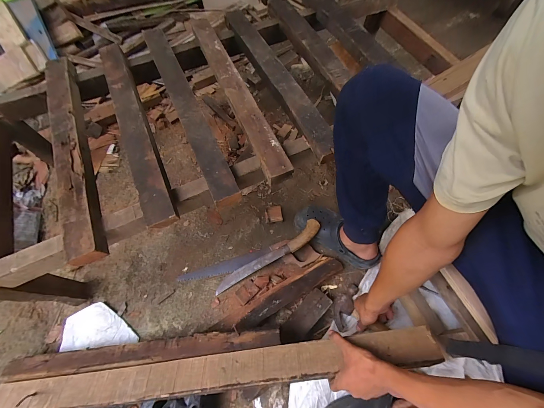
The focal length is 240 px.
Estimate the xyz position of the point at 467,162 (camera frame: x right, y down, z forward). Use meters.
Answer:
(0.214, -0.045, 0.263)

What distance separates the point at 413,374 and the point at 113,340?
0.700m

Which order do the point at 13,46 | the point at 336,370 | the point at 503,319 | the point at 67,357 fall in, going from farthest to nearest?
the point at 13,46 → the point at 67,357 → the point at 336,370 → the point at 503,319

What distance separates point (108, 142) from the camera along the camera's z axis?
36.00 inches

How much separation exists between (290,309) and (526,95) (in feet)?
2.100

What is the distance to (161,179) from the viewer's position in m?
0.503

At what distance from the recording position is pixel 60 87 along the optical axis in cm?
60.5

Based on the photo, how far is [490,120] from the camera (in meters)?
0.228

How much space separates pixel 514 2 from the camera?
1615mm

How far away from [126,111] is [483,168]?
69.4cm

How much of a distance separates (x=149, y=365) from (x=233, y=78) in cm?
71.3

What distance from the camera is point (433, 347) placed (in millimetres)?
470

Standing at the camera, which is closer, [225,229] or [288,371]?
[288,371]

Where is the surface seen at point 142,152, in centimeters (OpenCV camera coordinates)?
(-29.1, -11.7, 53.8)

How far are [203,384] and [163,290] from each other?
30.1 centimetres

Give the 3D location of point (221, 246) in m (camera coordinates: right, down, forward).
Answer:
(-0.161, 0.134, 0.762)

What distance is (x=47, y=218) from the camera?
0.801 meters

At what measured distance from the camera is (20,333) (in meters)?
0.652

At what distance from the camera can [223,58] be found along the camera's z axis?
0.644m

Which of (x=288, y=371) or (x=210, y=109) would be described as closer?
(x=288, y=371)

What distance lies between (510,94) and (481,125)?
35 millimetres

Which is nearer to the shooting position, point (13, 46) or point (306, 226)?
point (306, 226)

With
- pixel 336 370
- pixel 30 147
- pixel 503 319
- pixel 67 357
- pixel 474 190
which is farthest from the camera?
pixel 30 147
